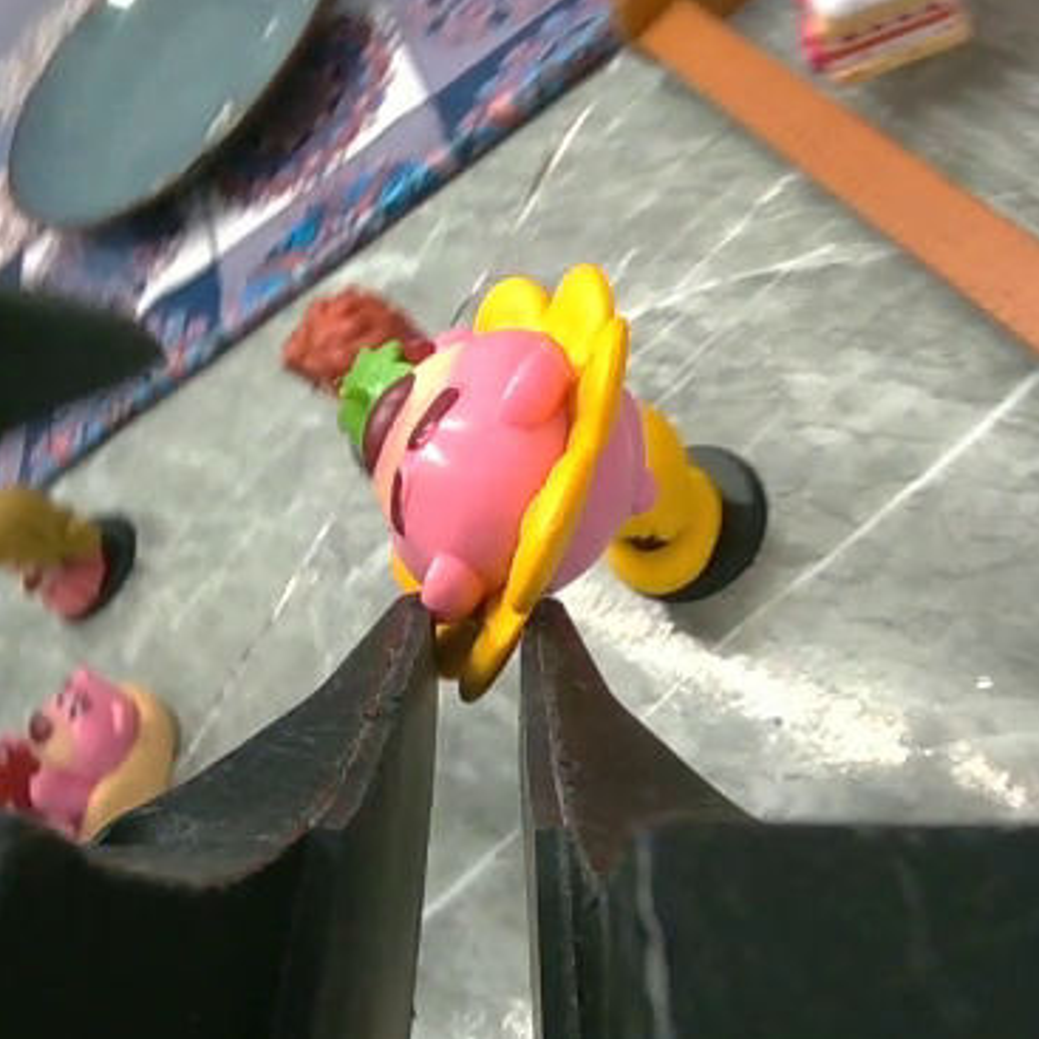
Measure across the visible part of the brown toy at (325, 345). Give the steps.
Actual span ~ 4.0 cm
Edge pixels: (283, 361), (405, 316)
Apparent span = sqrt((405 - 283)**2 + (361 - 316)**2) = 130 px
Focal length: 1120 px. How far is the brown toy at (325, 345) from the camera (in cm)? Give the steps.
Distance from the camera = focal length * actual span / apparent span = 1120 * 4.0 / 130 = 34.5 cm
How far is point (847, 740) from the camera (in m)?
0.261
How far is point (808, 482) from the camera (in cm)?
29.5
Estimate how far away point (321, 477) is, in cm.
39.2
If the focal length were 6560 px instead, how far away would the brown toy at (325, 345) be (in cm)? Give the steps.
Distance from the camera = focal length * actual span / apparent span = 6560 * 4.0 / 130 = 201.8 cm
